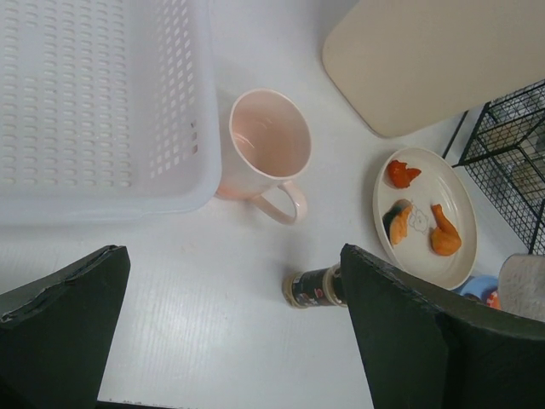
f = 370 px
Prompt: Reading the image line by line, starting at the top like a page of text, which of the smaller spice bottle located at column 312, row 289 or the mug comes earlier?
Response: The mug

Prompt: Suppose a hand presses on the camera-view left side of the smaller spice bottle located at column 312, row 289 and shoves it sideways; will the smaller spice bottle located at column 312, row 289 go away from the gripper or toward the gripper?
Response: Away from the gripper

